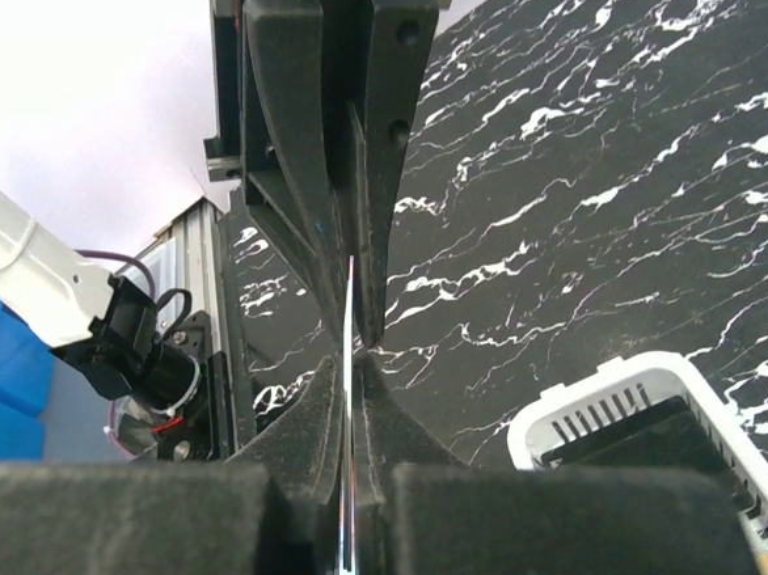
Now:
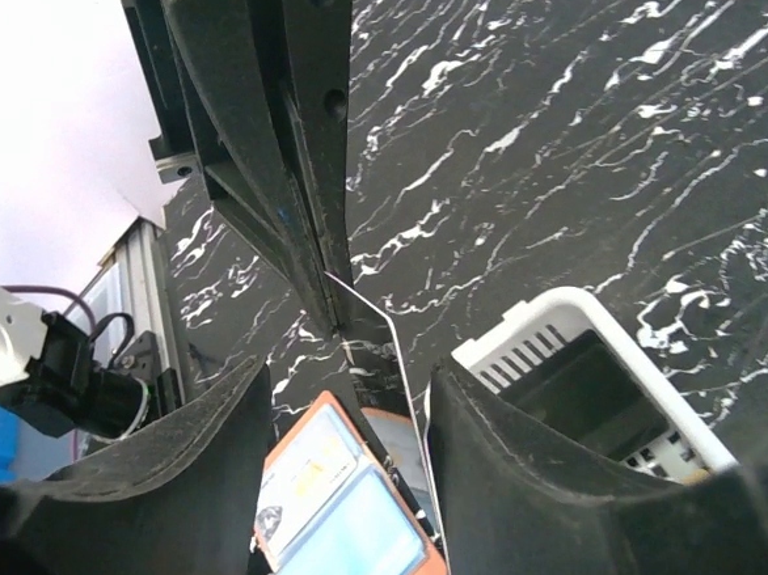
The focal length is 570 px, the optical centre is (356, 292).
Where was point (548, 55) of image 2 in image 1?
[655, 124]
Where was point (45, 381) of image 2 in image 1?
[108, 343]
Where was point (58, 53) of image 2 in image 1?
[166, 29]
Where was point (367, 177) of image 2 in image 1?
[453, 205]
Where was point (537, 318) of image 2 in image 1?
[632, 377]
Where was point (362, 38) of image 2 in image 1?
[460, 68]
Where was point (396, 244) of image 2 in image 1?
[478, 275]
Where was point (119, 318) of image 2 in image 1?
[180, 294]
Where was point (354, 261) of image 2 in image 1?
[431, 283]
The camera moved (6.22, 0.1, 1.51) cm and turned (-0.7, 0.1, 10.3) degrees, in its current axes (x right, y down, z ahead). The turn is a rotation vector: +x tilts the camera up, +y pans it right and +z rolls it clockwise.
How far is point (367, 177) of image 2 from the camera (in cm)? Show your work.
Same point in image 1: (453, 205)
Lens distortion: small
Corrected for the turn = (453, 205) rotated by (0.7, -0.1, -10.3) degrees = (434, 182)
Shift in x = 434 - 367 = 67 px
Pixels from centre = 434 - 356 = 78 px
Depth = (focal length * move right - pixels from centre * move ahead) / shift = (570 * 6.22 - 78 * 1.51) / 67 = (3545.4 - 117.78) / 67 = 3427.62 / 67 = 51.2 cm
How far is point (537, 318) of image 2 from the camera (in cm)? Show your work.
Same point in image 1: (632, 377)
Lens distortion: small
Corrected for the turn = (632, 377) rotated by (0.7, -0.1, -10.3) degrees = (641, 319)
Shift in x = 641 - 537 = 104 px
Pixels from centre = 641 - 356 = 285 px
Depth = (focal length * move right - pixels from centre * move ahead) / shift = (570 * 6.22 - 285 * 1.51) / 104 = (3545.4 - 430.35) / 104 = 3115.05 / 104 = 30.0 cm
